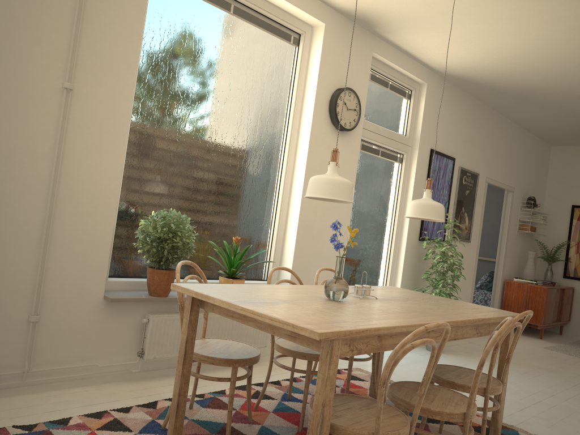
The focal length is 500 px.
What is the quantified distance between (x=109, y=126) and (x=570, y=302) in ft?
23.7

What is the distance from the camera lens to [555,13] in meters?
3.72

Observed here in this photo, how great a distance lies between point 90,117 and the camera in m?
2.81

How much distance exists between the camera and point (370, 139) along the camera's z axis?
189 inches

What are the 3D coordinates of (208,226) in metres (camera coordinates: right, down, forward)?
(-0.59, 0.09, 3.66)

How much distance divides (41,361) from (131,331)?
530 mm

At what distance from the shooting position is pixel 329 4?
13.4ft

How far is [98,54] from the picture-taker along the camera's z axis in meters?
2.81

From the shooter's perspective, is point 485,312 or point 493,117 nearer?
point 485,312

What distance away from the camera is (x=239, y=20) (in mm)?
3704

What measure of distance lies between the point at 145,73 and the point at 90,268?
4.17 feet

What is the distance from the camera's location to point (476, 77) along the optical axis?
5.32 m

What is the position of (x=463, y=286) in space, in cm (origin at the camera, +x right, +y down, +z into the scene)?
(216, 90, 626)

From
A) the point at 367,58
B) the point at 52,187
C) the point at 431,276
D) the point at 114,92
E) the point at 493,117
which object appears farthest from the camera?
the point at 493,117

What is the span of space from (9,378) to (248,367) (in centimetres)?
125

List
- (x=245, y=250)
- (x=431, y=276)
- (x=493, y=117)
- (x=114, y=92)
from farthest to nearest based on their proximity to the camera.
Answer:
(x=493, y=117) > (x=431, y=276) > (x=245, y=250) > (x=114, y=92)

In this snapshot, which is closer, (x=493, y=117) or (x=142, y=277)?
(x=142, y=277)

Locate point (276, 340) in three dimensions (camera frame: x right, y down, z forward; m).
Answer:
(-0.08, 0.73, 2.89)

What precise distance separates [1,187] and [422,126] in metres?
4.04

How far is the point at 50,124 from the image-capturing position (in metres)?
2.66

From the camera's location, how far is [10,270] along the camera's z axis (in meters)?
2.59

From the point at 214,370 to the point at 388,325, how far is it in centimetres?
198

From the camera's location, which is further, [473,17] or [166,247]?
[473,17]
